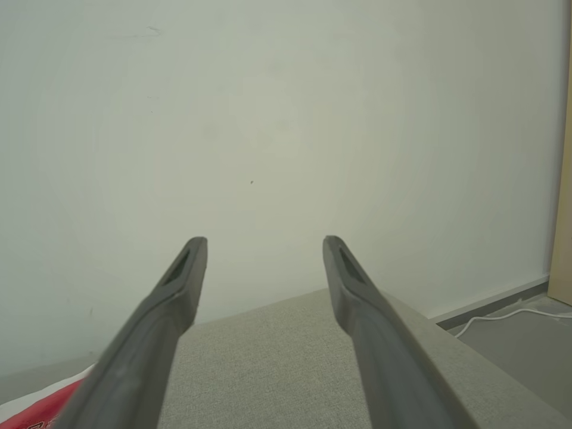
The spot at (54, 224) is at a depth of 51.2 cm.
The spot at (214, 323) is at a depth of 47.2 cm.
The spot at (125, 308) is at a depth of 57.3 cm.
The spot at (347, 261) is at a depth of 9.3 cm.
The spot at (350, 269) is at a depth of 9.2 cm.
